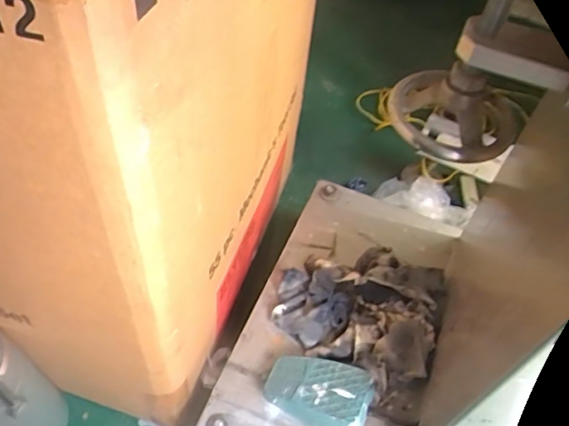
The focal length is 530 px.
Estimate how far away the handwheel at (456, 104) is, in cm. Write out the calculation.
Endpoints: (388, 112), (519, 112)
Physical size ≈ 9.3 cm
Size in pixels = 519 − 388 = 131 px
Distance = focal length × physical size ÷ size in pixels = 530 × 9.3 ÷ 131 = 37.6 cm
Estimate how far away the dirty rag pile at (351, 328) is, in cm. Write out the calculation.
Endpoints: (270, 319), (440, 319)
Physical size ≈ 20.3 cm
Size in pixels = 440 − 270 = 170 px
Distance = focal length × physical size ÷ size in pixels = 530 × 20.3 ÷ 170 = 63.3 cm
